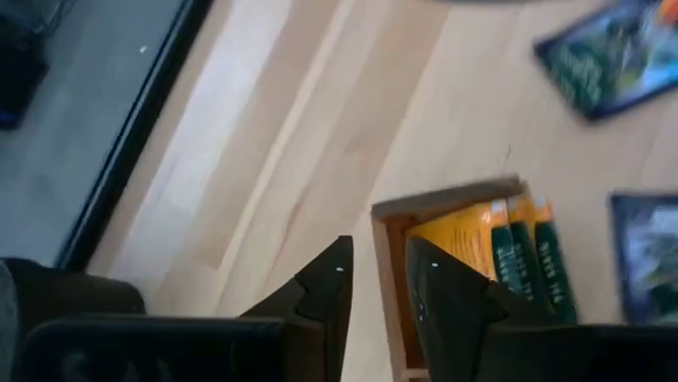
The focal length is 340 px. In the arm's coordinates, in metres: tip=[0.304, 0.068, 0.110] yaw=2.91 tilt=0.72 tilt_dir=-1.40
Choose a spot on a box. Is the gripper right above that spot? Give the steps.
Box: pixel (404, 212)
Where the gripper would land: (420, 279)
Offset right in the image ≈ 0.002 m
Offset up in the image ≈ 0.027 m
Image right, in the arm's axes = (cos(yaw), sin(yaw)) = (cos(2.91), sin(2.91)) = (-0.973, 0.230)
Image up, in the arm's axes = (-sin(yaw), cos(yaw)) = (-0.230, -0.973)
Move = offset right * image right + offset up * image up = 0.002 * (-0.973, 0.230) + 0.027 * (-0.230, -0.973) = (-0.008, -0.026) m
New position = tip + move = (0.304, 0.068) + (-0.008, -0.026) = (0.296, 0.042) m
Length of the move = sqrt((-0.008)^2 + (-0.026)^2) = 0.027 m
Lined up (within 0.02 m)? 0.027 >= 0.02, so no
